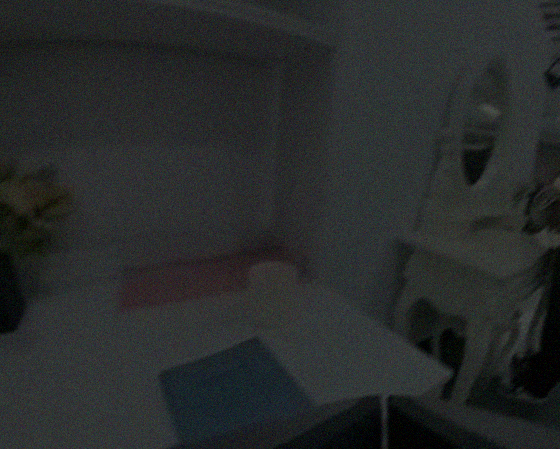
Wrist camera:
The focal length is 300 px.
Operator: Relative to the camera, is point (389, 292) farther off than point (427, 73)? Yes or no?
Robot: yes
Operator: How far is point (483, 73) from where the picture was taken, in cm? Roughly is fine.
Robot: 107
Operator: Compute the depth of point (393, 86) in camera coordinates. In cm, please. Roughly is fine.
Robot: 93
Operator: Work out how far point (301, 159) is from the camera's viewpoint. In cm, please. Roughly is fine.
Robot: 70
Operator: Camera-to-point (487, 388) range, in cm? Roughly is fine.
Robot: 109
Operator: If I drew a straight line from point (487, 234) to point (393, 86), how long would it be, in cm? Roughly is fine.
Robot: 76
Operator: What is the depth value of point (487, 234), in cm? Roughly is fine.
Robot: 110
